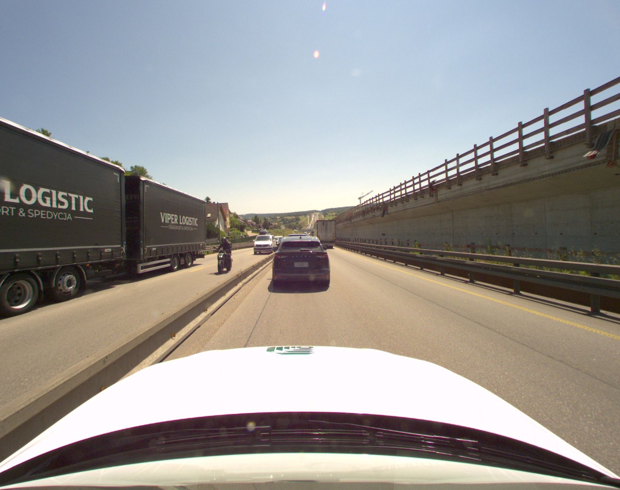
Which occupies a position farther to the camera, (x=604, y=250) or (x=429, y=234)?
(x=429, y=234)

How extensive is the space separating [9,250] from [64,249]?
144 cm

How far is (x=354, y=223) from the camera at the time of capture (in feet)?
159

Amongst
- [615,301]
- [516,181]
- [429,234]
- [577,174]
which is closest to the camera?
[615,301]

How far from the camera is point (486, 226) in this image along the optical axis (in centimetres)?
1599

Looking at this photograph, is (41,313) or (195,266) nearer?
(41,313)

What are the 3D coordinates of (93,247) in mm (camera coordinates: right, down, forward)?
(-6347, 92, 7947)

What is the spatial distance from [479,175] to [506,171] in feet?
5.16

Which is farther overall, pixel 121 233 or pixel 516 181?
pixel 516 181

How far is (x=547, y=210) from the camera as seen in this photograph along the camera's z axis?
12238 millimetres

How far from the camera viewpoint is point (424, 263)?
15703 millimetres

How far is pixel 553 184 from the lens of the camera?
1120 cm

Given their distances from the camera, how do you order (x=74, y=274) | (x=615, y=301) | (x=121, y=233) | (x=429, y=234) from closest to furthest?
1. (x=615, y=301)
2. (x=74, y=274)
3. (x=121, y=233)
4. (x=429, y=234)

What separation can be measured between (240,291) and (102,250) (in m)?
4.40

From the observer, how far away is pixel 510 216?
1425cm

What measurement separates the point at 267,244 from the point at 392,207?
12.4 m

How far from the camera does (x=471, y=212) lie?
56.2 feet

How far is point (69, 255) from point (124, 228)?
2638mm

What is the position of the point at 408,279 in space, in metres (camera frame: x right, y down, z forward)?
(3.42, 1.19, 10.53)

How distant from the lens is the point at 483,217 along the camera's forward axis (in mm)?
16180

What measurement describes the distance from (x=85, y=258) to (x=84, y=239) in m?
0.55

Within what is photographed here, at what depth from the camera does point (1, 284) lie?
19.7 ft

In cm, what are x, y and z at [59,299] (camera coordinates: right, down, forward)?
(-624, 134, 671)
